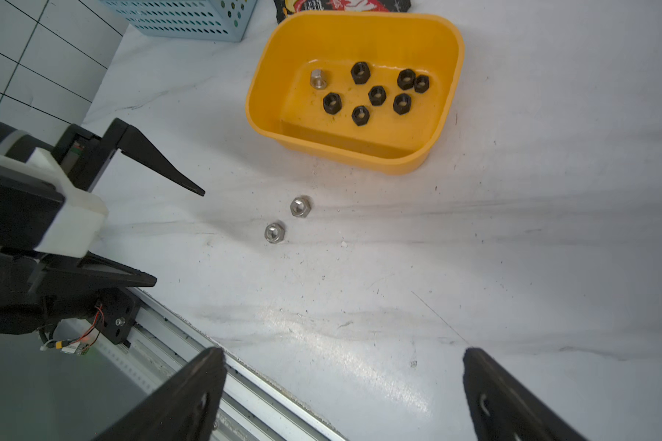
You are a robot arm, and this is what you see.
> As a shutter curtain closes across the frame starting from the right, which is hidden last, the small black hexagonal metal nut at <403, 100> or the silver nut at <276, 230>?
the silver nut
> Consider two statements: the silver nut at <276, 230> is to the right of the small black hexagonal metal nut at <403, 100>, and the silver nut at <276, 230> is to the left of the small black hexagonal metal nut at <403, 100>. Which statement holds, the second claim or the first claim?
the second claim
